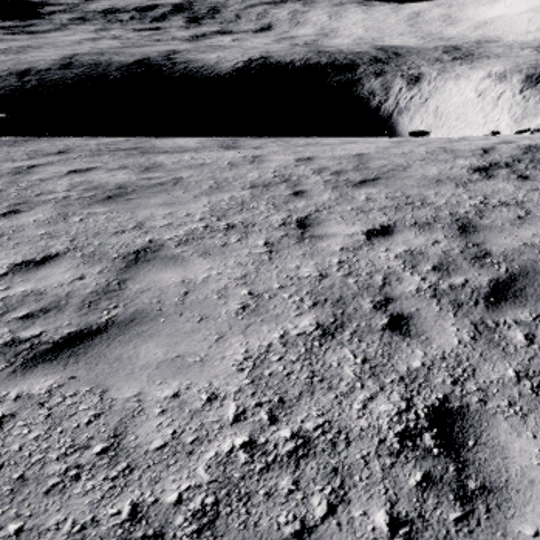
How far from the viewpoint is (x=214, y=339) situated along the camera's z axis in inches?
168

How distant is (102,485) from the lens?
9.55 feet

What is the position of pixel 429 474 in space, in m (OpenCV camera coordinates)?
(0.97, 1.24, 2.79)

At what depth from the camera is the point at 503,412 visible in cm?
323

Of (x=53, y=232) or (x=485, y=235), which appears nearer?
(x=485, y=235)

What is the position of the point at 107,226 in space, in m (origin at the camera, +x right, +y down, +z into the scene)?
(-2.09, -0.52, 6.90)

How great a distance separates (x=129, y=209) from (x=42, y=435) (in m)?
4.63

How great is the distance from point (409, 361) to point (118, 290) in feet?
9.89

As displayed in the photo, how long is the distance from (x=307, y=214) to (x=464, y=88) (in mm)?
83102

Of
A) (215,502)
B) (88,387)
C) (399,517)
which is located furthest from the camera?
(88,387)

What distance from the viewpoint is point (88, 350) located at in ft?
13.8

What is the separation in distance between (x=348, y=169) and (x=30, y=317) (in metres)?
6.30

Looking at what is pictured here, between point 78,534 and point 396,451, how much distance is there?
74.0 inches

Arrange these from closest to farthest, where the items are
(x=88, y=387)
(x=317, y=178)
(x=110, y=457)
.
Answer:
(x=110, y=457) < (x=88, y=387) < (x=317, y=178)

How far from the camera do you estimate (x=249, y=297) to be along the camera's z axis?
4.93 metres

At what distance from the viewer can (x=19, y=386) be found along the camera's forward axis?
12.6ft

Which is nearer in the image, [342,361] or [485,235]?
[342,361]

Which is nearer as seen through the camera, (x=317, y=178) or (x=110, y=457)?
(x=110, y=457)

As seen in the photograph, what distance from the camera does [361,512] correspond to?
2587 mm

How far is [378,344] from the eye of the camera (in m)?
4.08

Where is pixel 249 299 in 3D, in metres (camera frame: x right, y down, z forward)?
(-0.17, 0.31, 4.90)

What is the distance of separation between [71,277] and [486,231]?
502 cm

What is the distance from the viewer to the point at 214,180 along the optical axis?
8.84 m
